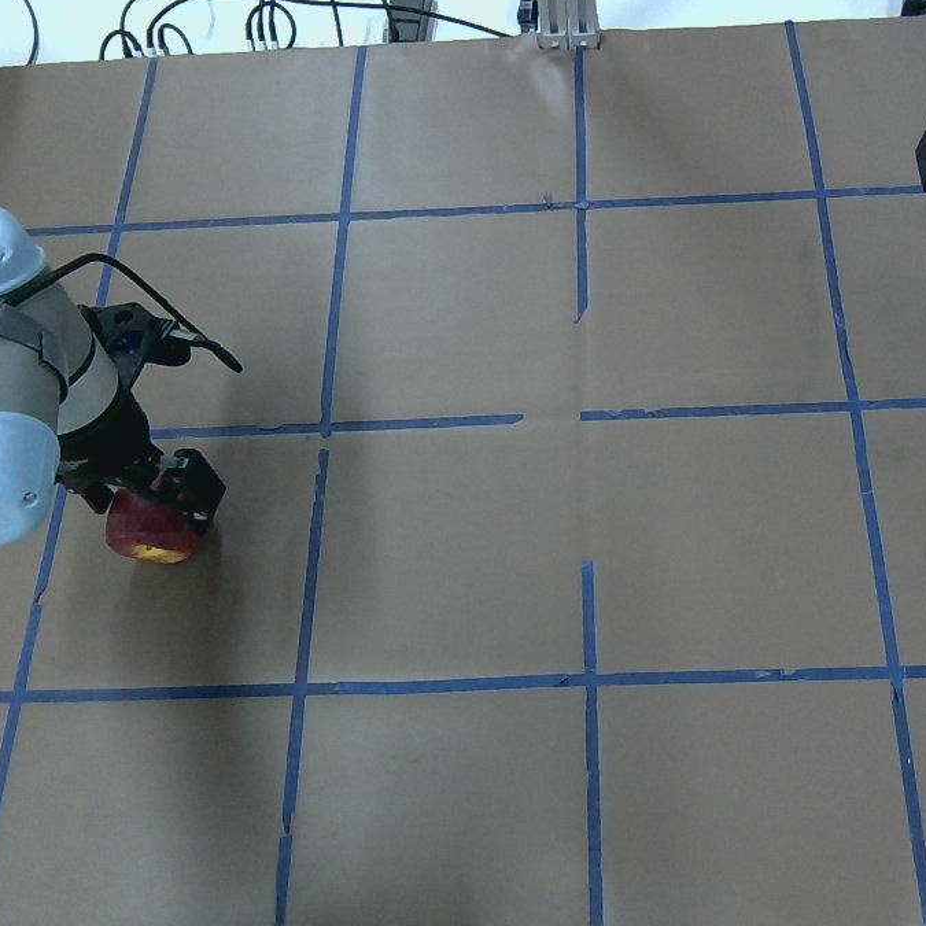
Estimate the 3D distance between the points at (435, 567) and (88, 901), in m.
0.36
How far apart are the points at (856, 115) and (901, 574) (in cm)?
49.4
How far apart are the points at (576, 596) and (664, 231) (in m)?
0.38
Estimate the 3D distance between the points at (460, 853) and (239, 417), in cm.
43.9
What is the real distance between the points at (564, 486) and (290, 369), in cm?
29.1
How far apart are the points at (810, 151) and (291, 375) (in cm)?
57.2
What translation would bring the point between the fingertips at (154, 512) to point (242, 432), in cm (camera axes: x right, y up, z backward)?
4.6, 6.7, -8.5
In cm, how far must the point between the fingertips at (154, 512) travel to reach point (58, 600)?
12.3
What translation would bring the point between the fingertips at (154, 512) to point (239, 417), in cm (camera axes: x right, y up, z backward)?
4.1, 8.2, -9.1
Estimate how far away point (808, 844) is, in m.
0.72
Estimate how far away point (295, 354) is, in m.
0.93
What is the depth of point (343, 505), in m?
0.86
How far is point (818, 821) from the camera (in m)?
0.73
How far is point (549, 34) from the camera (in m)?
1.05
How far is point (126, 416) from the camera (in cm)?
68.8
